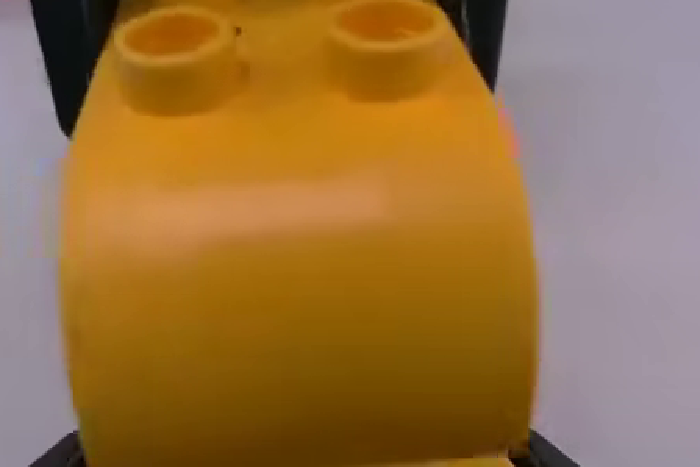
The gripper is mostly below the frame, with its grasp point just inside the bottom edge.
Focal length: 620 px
Q1. Estimate the gripper-frame move that brings the fingertips to the yellow block at pixel (300, 264).
A1. 0.1 cm to the left, then 5.2 cm up, then 3.1 cm back

